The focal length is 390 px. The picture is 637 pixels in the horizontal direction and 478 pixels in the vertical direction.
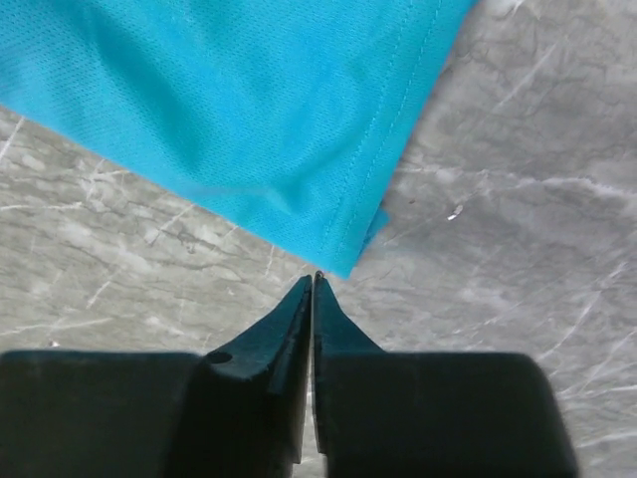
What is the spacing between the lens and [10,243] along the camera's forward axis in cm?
20.9

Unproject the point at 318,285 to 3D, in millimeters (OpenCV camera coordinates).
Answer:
(-3, 16, 134)

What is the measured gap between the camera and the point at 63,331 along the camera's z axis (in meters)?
0.247

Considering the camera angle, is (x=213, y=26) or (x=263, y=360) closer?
(x=263, y=360)

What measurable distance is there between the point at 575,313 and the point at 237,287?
186 mm

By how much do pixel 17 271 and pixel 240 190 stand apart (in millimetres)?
151

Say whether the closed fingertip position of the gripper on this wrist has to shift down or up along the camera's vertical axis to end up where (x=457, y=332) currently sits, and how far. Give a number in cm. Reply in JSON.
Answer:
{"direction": "down", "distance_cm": 3.6}

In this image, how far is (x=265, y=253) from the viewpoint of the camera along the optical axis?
0.663 feet

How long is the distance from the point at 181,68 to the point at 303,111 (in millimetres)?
49

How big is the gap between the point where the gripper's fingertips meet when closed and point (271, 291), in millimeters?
72

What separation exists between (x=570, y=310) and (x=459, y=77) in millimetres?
144

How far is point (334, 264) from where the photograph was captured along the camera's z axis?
7.57 inches

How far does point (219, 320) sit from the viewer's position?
0.232m

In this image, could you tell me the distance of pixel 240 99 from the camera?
15.3 cm

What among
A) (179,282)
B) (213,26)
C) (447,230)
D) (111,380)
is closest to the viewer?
(111,380)

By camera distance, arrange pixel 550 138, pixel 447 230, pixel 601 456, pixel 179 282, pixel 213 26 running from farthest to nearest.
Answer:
pixel 601 456 > pixel 179 282 > pixel 447 230 > pixel 550 138 > pixel 213 26

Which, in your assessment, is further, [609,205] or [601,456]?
[601,456]

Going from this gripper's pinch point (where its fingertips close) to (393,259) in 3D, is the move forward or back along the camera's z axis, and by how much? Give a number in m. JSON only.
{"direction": "forward", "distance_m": 0.050}

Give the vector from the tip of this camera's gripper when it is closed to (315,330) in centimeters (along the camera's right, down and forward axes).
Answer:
(0.3, 0.4, -5.5)

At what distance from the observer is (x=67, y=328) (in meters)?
0.245

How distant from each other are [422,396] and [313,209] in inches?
5.85

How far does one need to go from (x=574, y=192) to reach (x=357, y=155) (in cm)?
9.9

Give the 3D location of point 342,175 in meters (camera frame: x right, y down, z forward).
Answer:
(0.007, -0.026, 0.168)

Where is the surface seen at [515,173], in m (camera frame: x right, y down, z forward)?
(0.082, -0.028, 0.170)

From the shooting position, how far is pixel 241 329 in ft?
0.771

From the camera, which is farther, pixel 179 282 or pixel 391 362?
pixel 179 282

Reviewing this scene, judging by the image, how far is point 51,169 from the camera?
0.600 ft
